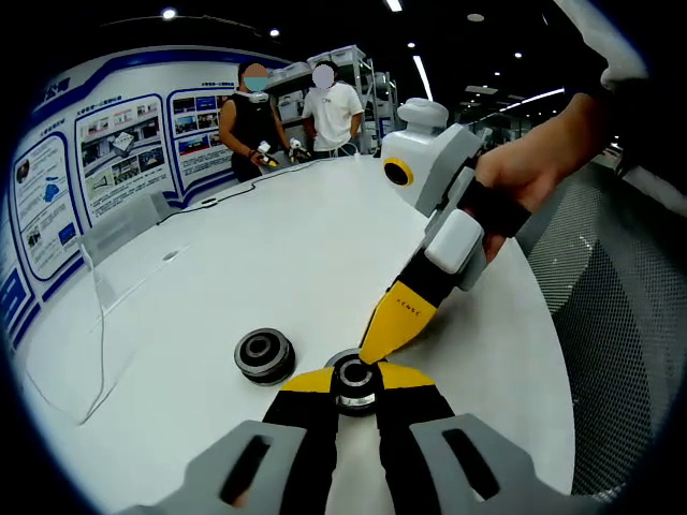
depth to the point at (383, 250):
27.6 centimeters
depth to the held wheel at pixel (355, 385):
10.8 centimeters
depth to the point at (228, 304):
21.6 centimeters
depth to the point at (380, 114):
284.1 centimeters
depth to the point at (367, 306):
19.6 centimeters
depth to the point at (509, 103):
392.9 centimeters
